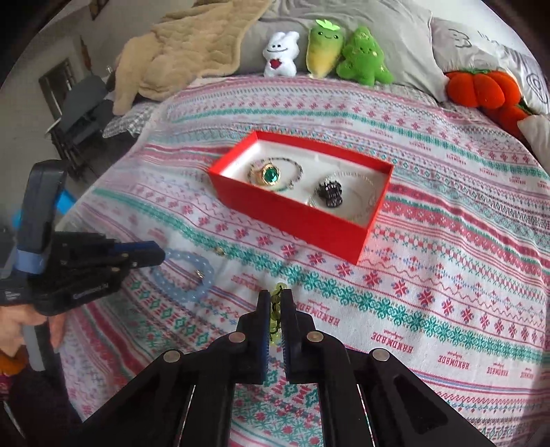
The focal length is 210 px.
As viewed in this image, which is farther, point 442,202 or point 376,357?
point 442,202

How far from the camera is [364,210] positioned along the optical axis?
0.566ft

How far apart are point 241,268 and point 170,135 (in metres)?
0.404

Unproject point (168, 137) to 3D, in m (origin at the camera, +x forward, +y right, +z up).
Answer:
(0.406, -0.250, 0.243)

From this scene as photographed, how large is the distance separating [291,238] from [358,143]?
0.197m

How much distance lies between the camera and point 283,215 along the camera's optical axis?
0.198m

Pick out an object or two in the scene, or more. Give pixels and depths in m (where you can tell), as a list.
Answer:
- green bracelet [275,315]
- red box [288,215]: 0.192 m

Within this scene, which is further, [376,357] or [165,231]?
[165,231]

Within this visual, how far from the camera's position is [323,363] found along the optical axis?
0.209 ft

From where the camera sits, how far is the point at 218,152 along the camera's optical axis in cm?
31.5

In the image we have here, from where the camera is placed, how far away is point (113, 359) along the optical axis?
0.149 meters

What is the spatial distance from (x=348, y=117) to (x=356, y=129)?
0.104ft

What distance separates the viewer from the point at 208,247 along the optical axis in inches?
8.94

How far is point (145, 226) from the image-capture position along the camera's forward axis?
0.247m

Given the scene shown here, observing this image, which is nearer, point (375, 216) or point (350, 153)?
point (375, 216)

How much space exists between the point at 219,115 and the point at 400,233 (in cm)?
44.9

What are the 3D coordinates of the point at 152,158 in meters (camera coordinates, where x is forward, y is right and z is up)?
(0.343, -0.243, 0.164)

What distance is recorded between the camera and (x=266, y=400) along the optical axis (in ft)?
0.410
